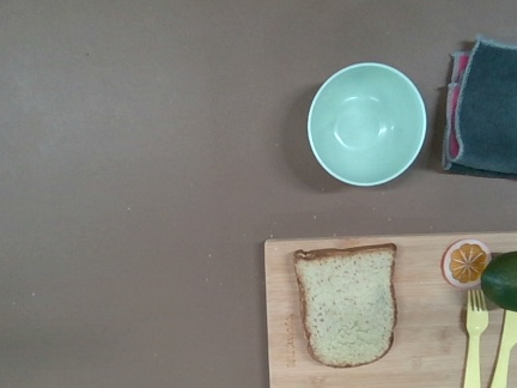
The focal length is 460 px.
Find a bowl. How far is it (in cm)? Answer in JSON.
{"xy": [368, 110], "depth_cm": 49.4}
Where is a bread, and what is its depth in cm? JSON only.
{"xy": [344, 284], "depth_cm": 53.8}
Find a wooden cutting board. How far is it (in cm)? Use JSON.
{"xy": [413, 383], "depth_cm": 56.8}
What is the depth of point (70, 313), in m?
0.554
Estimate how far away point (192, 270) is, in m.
0.546
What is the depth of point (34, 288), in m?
0.547
